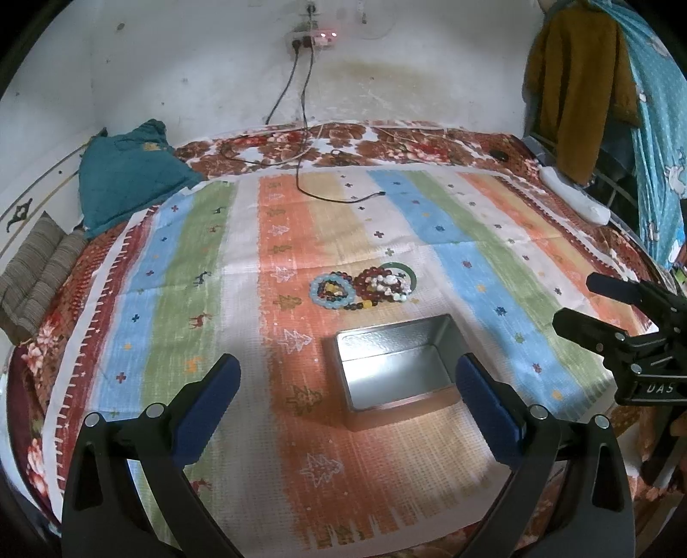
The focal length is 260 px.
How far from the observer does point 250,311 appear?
14.20 inches

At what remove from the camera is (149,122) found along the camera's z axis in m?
0.70

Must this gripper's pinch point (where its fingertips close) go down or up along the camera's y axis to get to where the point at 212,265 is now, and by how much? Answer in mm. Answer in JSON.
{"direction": "up", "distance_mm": 65}

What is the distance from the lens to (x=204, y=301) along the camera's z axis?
36.9 centimetres

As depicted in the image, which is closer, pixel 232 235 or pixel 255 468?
pixel 255 468

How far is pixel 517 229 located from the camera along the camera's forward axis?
585mm

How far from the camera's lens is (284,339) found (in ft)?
1.08

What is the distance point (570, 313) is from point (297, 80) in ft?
3.61

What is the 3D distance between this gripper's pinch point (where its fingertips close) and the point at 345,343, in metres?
0.16

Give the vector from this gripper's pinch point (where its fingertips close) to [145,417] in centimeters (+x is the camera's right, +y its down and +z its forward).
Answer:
(-6.4, 0.8, -7.3)

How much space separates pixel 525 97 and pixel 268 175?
1386mm

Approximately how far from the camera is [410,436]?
249 millimetres

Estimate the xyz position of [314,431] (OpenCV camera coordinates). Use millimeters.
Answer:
(-36, 158, 249)

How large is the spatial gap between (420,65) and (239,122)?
0.80m

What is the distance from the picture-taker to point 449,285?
42.4 cm

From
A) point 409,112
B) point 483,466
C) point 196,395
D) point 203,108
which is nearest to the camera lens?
point 196,395

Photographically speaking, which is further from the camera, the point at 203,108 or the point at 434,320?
the point at 203,108

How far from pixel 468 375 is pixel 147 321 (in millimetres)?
439

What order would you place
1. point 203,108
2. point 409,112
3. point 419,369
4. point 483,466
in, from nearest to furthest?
point 483,466
point 419,369
point 203,108
point 409,112

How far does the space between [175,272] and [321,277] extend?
27.3cm

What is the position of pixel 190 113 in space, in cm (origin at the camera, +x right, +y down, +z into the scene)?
(-63.3, -68.5, 76.1)

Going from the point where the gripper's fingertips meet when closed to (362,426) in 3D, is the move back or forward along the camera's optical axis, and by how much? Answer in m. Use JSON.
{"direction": "forward", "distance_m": 0.111}

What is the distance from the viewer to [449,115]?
1.00 meters

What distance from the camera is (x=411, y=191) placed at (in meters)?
0.67

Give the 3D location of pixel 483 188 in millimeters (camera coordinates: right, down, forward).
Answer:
(449, -315, 755)

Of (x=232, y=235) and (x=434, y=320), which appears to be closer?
(x=434, y=320)

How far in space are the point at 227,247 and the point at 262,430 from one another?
34.3 cm
